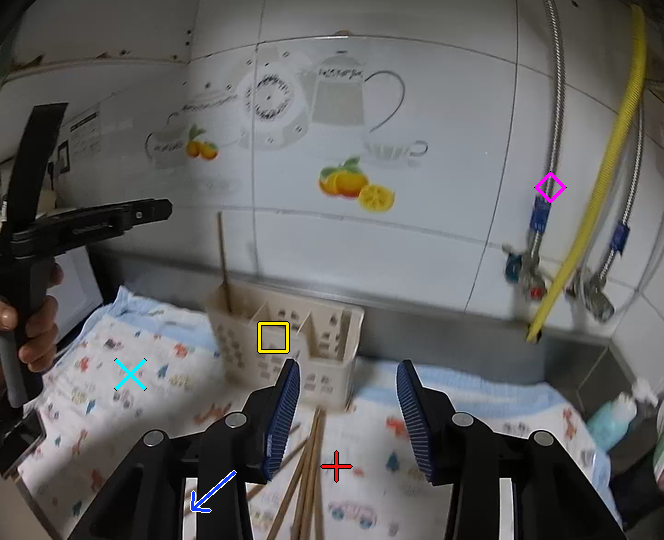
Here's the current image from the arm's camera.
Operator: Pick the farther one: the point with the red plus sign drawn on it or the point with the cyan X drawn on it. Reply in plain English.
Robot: Comparing how far the point with the red plus sign drawn on it and the point with the cyan X drawn on it are from the camera, the farther is the point with the cyan X drawn on it.
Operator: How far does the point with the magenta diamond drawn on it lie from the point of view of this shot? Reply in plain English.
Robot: Measured from the camera, the point with the magenta diamond drawn on it is 246 mm away.
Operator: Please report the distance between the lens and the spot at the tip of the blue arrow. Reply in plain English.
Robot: The spot at the tip of the blue arrow appears at a camera distance of 208 mm.
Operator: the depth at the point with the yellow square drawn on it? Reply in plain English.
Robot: In camera coordinates, the point with the yellow square drawn on it has a depth of 300 mm.
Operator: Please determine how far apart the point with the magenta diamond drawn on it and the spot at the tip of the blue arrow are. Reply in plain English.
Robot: The straight-line distance between the point with the magenta diamond drawn on it and the spot at the tip of the blue arrow is 557 mm.
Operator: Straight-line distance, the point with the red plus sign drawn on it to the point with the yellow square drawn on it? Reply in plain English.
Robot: Measured point to point, the point with the red plus sign drawn on it and the point with the yellow square drawn on it are 175 mm apart.
